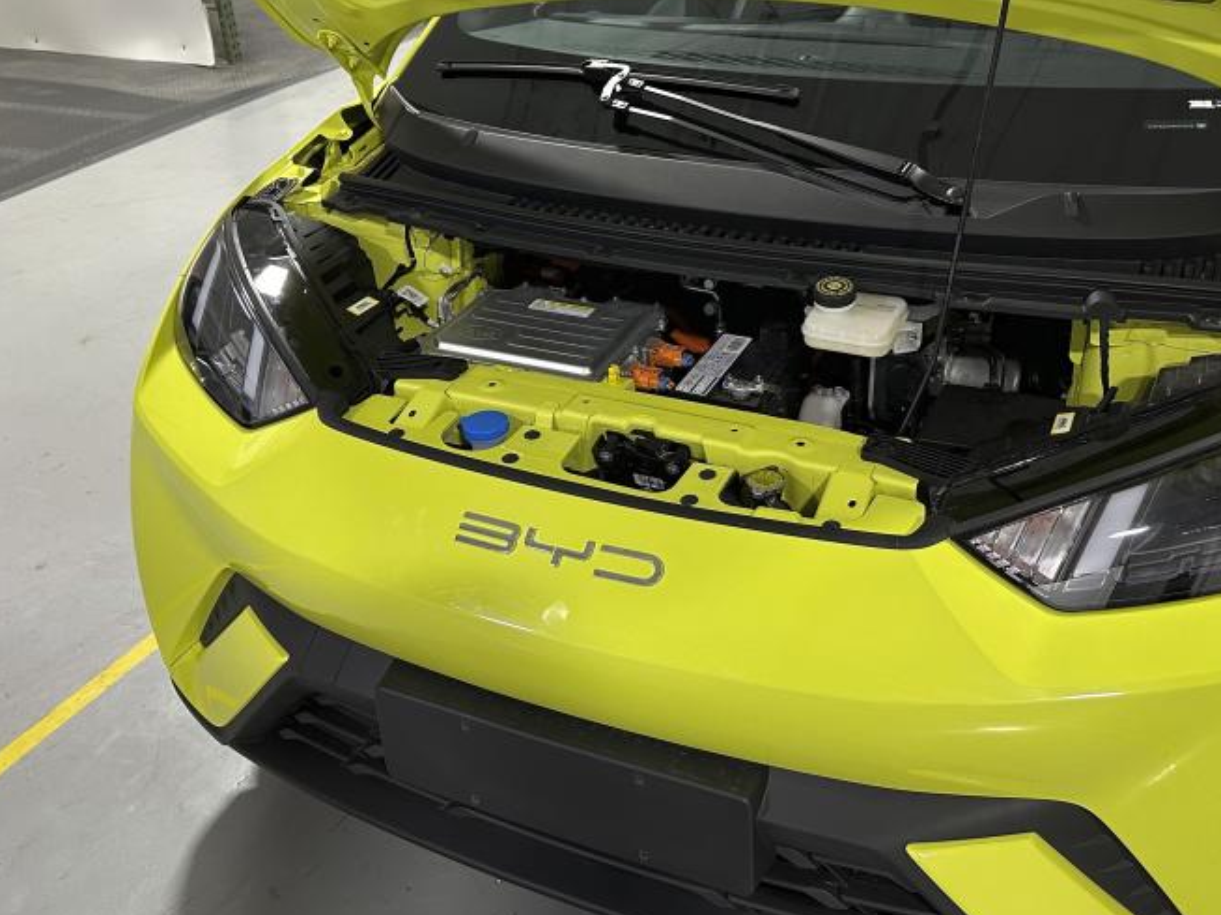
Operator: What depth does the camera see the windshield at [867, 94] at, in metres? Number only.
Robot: 2.03
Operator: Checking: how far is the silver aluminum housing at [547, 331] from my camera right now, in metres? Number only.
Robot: 1.95
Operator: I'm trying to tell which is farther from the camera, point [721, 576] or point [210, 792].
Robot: point [210, 792]
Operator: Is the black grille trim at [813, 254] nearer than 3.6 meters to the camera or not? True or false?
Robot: True
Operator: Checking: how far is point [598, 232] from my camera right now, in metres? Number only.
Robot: 1.96
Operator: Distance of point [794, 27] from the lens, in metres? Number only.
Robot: 2.21
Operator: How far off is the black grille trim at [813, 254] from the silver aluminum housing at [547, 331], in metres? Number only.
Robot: 0.36
